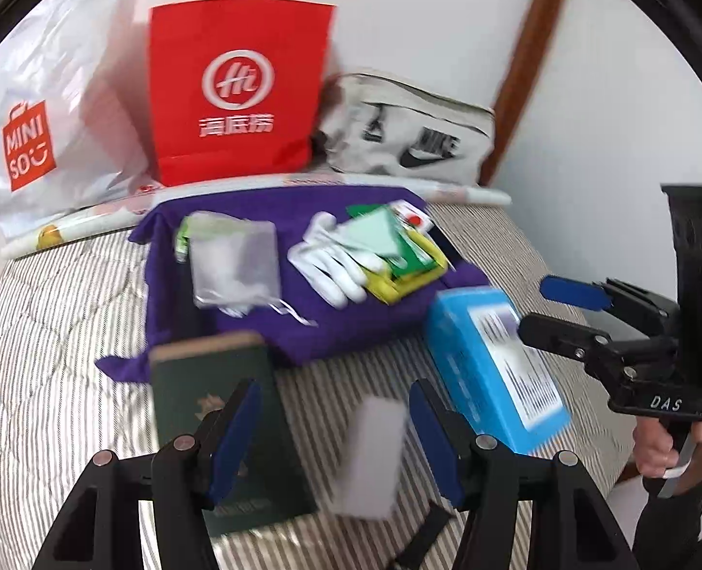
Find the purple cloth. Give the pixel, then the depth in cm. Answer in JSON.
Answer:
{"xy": [263, 320], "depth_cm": 24.5}

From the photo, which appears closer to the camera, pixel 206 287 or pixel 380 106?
pixel 206 287

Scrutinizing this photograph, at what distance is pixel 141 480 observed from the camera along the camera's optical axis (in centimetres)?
5.3

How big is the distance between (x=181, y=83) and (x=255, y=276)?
0.880 ft

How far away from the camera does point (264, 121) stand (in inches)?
13.68

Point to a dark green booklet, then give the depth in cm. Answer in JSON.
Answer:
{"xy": [188, 383], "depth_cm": 14.7}

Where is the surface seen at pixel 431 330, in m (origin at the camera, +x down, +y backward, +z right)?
(0.042, -0.271, 0.076)

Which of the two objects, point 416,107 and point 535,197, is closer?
point 416,107

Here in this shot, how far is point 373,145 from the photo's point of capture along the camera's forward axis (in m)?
0.42

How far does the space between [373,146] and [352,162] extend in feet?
0.14

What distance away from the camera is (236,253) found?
10.26 inches

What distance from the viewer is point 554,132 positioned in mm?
499

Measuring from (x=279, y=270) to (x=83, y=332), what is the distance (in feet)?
0.72

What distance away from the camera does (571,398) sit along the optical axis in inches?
11.17

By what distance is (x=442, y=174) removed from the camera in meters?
0.47

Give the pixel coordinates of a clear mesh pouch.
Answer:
(234,262)

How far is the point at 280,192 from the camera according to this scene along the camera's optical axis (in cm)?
34.4

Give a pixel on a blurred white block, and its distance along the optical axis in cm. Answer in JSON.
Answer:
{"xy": [373, 461], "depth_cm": 15.6}

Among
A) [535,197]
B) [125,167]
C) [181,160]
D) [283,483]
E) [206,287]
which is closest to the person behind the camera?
[283,483]

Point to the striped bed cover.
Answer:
(50,320)

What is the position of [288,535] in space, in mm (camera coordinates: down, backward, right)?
(171, -147, -41)

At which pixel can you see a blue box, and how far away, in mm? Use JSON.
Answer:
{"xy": [491, 364], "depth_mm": 214}

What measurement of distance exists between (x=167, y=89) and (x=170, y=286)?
0.25 meters
